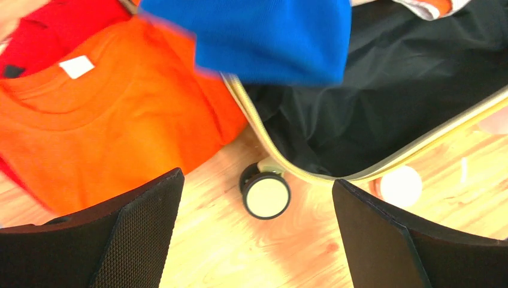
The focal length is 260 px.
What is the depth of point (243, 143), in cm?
33.7
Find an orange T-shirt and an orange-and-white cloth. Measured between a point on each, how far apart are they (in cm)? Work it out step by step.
Orange T-shirt: at (99, 130), depth ~ 30.0 cm
Orange-and-white cloth: at (431, 11), depth ~ 29.4 cm
Gap in the image plane ~ 40.7 cm
Depth gap = 30.0 - 29.4 = 0.6 cm
Straight-line distance = sqrt(gap in the image plane**2 + depth gap**2) = sqrt(40.7**2 + 0.6**2) = 40.7 cm
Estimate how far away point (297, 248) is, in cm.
33.8
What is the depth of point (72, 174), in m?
0.298
